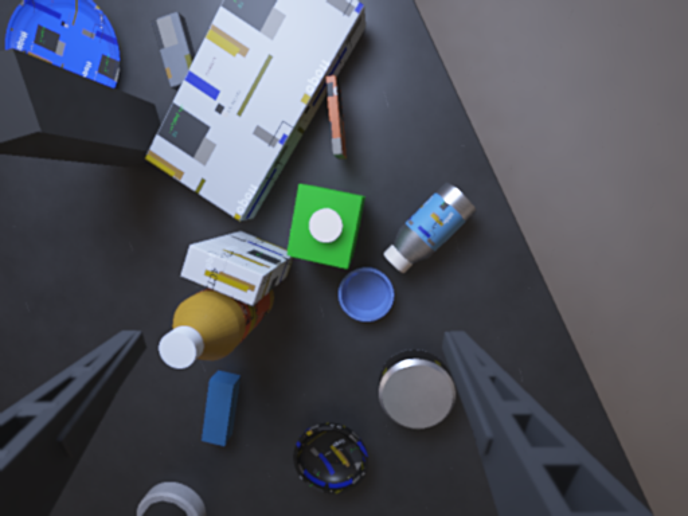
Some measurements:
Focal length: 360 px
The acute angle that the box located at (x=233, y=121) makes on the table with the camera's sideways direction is 57°.
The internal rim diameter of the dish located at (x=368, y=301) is 2.2 in.
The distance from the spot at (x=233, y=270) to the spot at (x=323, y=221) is 3.6 in.
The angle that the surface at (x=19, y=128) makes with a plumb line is 89°.
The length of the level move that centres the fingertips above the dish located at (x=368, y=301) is 2.8 in.
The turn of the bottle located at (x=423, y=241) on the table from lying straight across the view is 47°.
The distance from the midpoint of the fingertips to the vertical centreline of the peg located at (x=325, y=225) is 1.2 in.
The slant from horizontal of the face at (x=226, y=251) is 89°.
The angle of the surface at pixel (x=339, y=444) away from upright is 90°.
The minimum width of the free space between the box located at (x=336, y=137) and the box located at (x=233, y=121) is 0.2 in.
